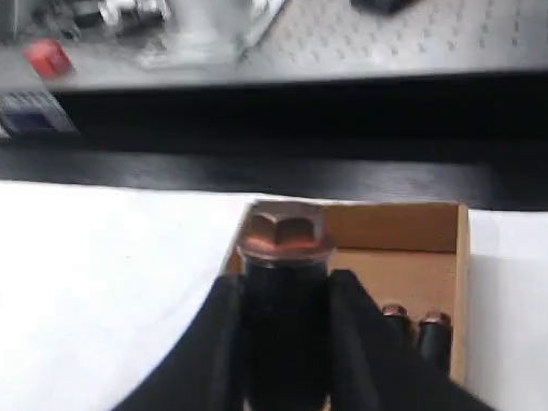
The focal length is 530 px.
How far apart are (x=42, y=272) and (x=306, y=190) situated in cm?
23.7

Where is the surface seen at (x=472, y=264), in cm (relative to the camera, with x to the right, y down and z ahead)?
(13.4, 4.0, 36.2)

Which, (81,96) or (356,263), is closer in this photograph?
(356,263)

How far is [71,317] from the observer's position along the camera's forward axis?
42.0cm

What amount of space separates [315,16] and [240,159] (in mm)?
171

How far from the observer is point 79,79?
591 millimetres

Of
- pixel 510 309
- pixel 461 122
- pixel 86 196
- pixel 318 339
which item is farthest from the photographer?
pixel 86 196

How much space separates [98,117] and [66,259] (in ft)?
0.65

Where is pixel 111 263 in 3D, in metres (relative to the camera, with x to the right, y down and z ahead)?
(-0.137, 0.048, 0.452)

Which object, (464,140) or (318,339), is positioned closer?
(318,339)

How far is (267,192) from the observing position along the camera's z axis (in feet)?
1.53

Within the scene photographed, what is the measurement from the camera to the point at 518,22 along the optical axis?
432 millimetres

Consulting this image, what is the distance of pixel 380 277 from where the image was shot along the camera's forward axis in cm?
37.2

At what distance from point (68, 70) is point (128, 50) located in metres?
0.08

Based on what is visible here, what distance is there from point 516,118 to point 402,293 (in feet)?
0.58

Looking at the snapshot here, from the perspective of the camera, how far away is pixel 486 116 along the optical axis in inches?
16.76

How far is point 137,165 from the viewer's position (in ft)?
1.80

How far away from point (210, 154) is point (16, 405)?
26.8 cm

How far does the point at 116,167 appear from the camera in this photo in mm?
555

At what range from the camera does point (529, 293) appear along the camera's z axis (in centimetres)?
33.6

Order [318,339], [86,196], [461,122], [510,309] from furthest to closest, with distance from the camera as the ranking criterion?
1. [86,196]
2. [461,122]
3. [510,309]
4. [318,339]

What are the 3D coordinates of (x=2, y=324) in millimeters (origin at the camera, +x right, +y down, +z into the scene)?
(-215, 94, 433)
